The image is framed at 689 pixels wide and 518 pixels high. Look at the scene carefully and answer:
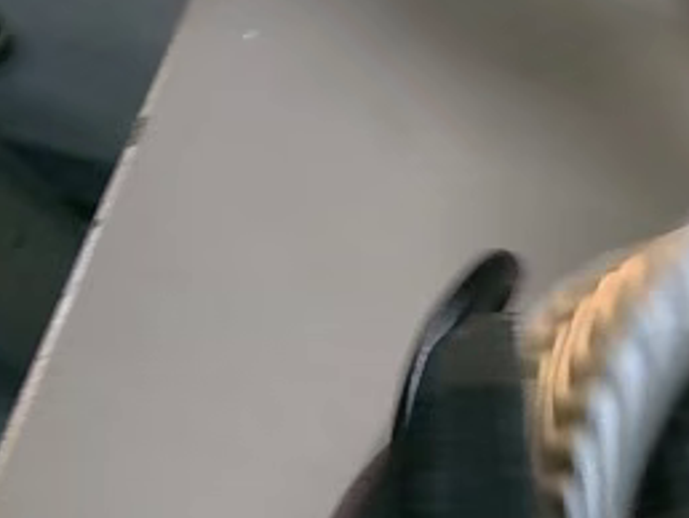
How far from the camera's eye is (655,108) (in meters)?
0.342

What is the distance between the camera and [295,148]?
1.061 feet

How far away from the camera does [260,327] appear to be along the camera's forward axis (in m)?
0.294

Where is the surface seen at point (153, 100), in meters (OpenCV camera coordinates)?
(-0.057, -0.048, 0.327)

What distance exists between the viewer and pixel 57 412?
277mm

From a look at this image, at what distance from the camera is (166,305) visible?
294mm

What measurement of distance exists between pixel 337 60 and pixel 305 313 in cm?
9.1

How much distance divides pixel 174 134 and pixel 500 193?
99 mm

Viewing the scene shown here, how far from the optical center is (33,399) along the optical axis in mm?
278

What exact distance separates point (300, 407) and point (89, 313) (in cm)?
6.1

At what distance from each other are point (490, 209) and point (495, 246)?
13 millimetres

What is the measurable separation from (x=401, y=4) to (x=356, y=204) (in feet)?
0.269

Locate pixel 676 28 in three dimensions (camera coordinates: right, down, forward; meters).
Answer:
(0.117, -0.082, 0.361)

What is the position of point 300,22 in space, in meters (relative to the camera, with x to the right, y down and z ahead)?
(-0.014, -0.077, 0.348)

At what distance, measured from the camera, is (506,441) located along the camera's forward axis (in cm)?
6.4

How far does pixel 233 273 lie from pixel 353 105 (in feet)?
0.229

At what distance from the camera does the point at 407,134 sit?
32.9cm

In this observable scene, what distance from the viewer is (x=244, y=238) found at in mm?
307
